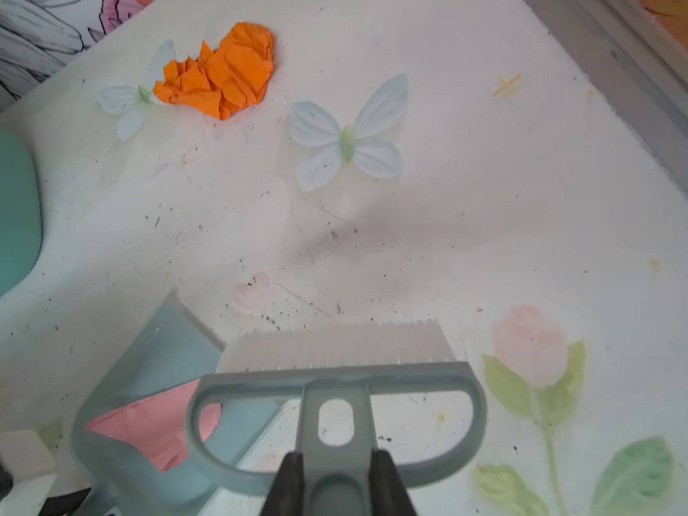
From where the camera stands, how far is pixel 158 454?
254mm

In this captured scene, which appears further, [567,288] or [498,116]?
[498,116]

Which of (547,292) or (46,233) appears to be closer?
(547,292)

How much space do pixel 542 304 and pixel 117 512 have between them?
0.304m

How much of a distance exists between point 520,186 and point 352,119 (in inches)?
5.46

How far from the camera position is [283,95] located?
32.3cm

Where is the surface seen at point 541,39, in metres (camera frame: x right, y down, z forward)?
(0.146, -0.151, 0.270)

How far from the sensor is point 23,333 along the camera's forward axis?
0.336m

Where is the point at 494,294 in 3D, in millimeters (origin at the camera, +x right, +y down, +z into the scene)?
(98, 23, 232)

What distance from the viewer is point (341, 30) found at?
32.4 centimetres

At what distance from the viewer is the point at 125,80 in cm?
38.9

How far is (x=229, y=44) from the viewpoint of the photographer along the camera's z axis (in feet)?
1.073

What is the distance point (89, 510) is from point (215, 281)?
0.166m

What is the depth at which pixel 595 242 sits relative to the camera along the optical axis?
0.737 feet

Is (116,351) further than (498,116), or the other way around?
(116,351)

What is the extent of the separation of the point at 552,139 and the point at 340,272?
171mm

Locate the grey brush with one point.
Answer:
(337, 362)

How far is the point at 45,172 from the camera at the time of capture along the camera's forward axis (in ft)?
1.269

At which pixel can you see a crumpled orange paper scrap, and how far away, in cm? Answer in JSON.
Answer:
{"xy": [225, 72], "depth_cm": 32.7}
